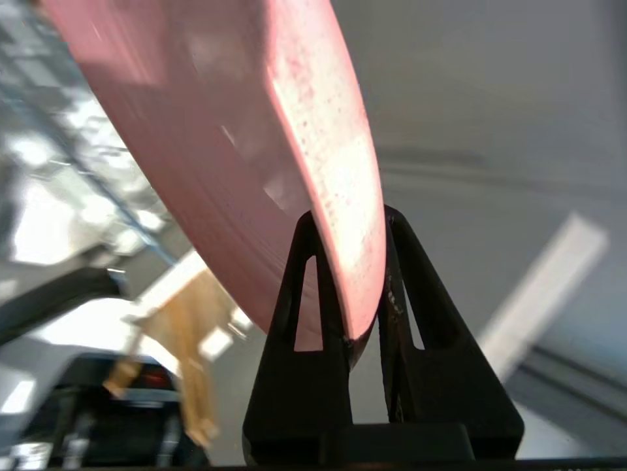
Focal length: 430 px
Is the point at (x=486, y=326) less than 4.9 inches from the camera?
No.
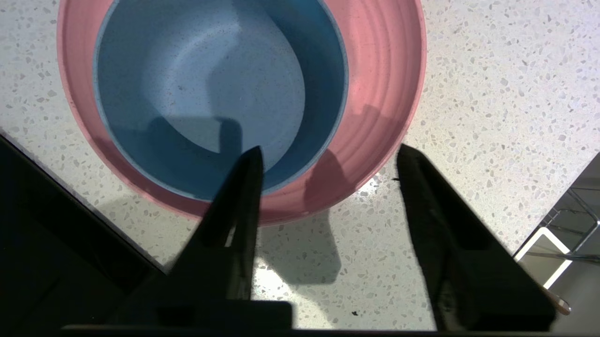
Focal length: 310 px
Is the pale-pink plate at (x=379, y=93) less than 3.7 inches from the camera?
No.
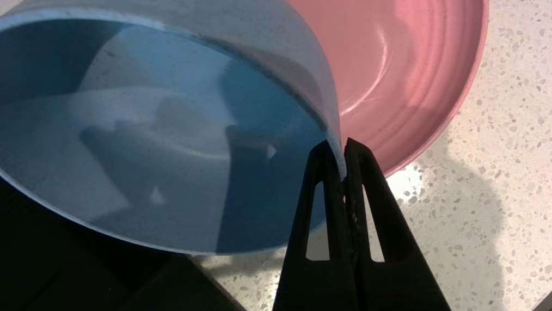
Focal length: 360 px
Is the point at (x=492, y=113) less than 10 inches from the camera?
Yes.
